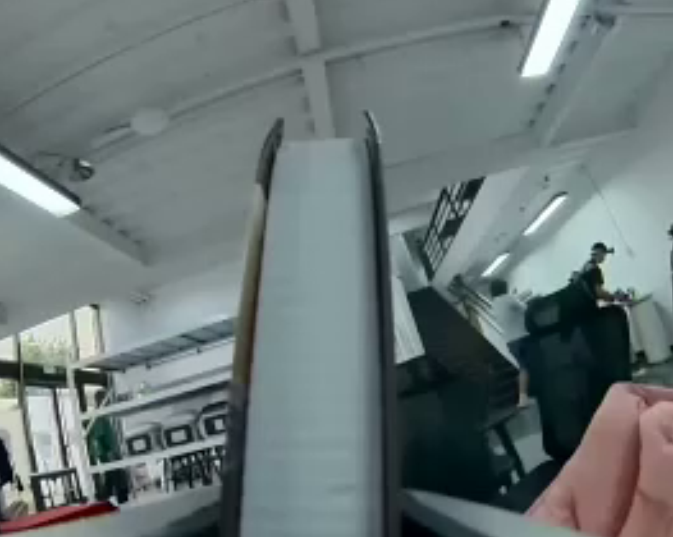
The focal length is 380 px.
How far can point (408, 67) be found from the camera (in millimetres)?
2527

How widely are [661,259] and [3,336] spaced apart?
765.7cm

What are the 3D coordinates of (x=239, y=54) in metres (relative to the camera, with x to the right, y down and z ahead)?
(-0.537, -1.209, 2.029)

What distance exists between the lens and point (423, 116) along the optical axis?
308.4 cm

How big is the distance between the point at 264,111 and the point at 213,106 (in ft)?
1.15

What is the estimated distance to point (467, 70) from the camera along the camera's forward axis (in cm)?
267.6

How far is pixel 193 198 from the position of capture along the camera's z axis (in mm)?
3121

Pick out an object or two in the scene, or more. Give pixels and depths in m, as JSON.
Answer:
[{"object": "book", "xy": [305, 494], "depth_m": 0.066}]

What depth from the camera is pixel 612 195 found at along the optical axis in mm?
4109

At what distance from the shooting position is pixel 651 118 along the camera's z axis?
3.28 metres

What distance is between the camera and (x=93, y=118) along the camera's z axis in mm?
2032

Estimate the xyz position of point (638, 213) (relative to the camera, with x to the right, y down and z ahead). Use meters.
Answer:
(3.404, -0.687, 3.773)

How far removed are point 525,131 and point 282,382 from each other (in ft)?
14.17

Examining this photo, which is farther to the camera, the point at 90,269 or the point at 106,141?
the point at 90,269

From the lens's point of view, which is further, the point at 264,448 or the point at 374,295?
the point at 374,295

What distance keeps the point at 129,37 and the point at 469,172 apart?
9.977 feet

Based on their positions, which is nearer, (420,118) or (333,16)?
(333,16)

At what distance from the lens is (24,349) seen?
4850mm
